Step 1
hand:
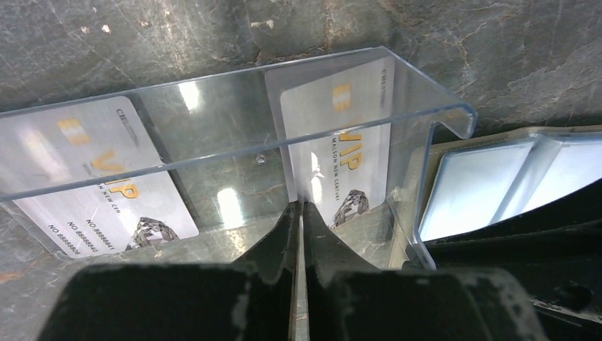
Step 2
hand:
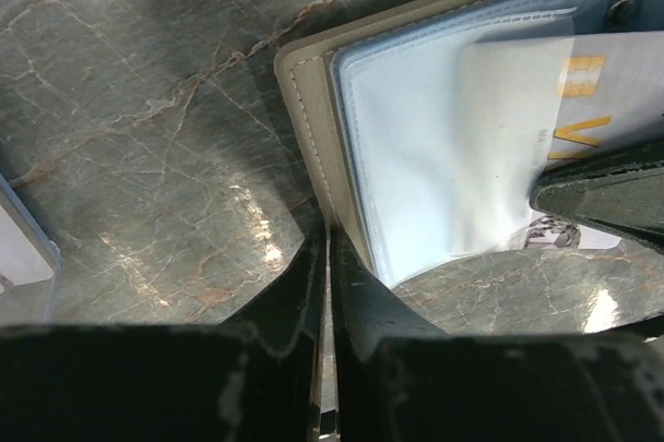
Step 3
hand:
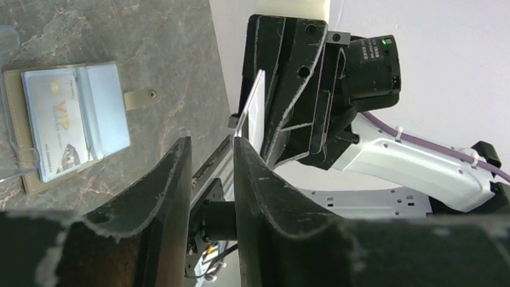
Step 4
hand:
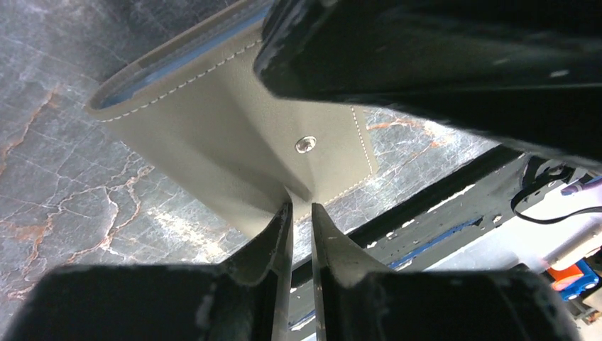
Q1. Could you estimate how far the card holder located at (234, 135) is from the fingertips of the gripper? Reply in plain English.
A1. Around 5.7 cm, I'd say.

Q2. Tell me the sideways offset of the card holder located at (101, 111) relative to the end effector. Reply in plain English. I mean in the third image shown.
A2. For the card holder located at (101, 111): 11.8 cm left.

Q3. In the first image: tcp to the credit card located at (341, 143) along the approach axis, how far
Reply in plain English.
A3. 2.8 cm ahead.

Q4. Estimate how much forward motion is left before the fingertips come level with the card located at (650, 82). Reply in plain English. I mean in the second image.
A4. About 0.6 cm, forward only.

